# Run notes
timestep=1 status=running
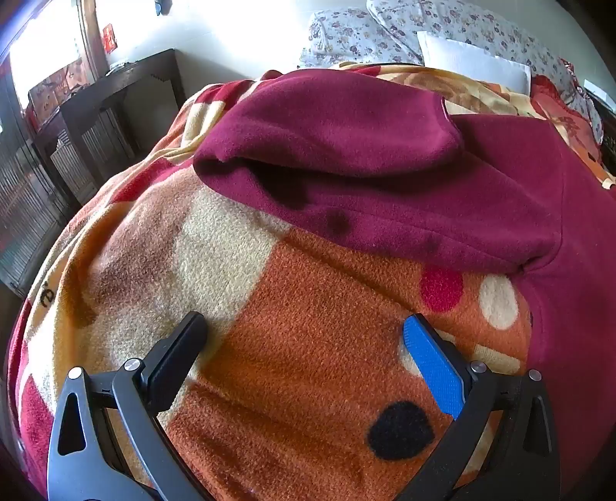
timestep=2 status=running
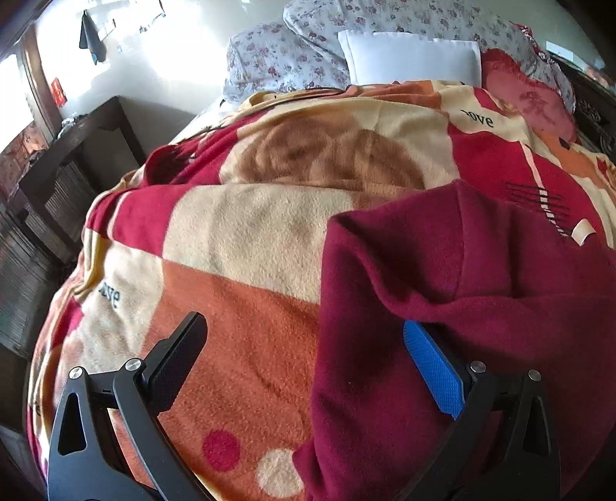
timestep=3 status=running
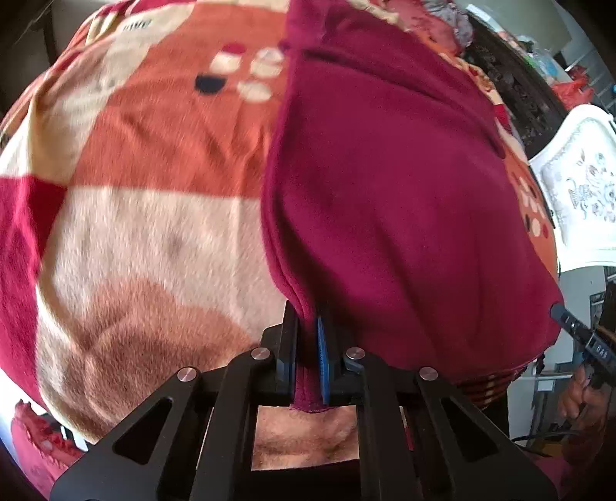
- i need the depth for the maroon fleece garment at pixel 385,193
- ~16.5 cm
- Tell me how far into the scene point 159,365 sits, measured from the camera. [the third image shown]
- ~10.0 cm
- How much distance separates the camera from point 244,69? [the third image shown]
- ~17.4 cm
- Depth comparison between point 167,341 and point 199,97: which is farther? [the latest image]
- Point 199,97
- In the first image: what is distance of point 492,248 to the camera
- ~9.5 cm
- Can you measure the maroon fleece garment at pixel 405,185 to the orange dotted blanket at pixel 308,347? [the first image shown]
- ~9.7 cm
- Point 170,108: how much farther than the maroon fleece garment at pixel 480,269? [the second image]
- ~93.2 cm
